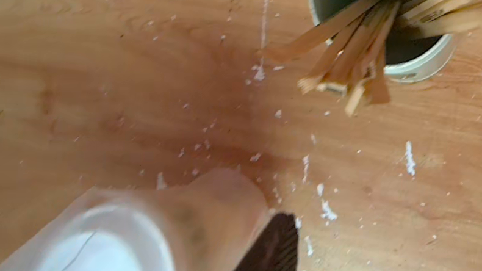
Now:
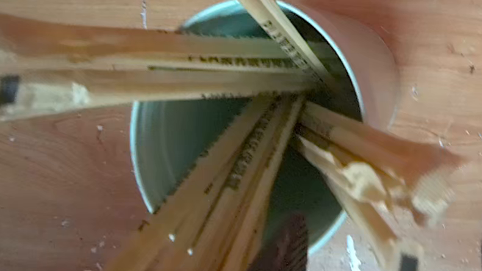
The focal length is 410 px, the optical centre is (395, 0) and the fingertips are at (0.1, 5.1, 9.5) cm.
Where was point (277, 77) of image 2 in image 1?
out of view
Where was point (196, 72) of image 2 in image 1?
out of view
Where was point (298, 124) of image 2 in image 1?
[399, 10]
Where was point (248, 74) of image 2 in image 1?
out of view
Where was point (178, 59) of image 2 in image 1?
out of view
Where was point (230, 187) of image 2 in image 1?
[364, 25]
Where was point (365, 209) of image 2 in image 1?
[471, 6]
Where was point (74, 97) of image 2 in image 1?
out of view
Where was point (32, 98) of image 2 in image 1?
out of view
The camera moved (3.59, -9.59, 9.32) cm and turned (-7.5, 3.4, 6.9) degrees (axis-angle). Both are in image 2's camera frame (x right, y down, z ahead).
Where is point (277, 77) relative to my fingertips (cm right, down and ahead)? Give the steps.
Match in image 1: out of view, so can't triangulate
Depth by eye ≈ 22.0 cm
Right of the camera ≈ -6.3 cm
Down from the camera ≈ 3.9 cm
Offset = (right, down, depth) − fingertips = (-6.3, 3.9, 22.0) − (0.1, 5.1, 9.5) = (-6.4, -1.2, 12.5) cm
Would closing now pinch that exact spot? no
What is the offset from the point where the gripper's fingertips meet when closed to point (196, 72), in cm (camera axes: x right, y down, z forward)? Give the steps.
Match in image 1: out of view, so can't triangulate
Depth by eye ≈ 18.0 cm
Right of the camera ≈ -8.8 cm
Down from the camera ≈ 2.9 cm
Offset = (right, down, depth) − fingertips = (-8.8, 2.9, 18.0) − (0.1, 5.1, 9.5) = (-8.9, -2.2, 8.5) cm
Would closing now pinch that exact spot? no
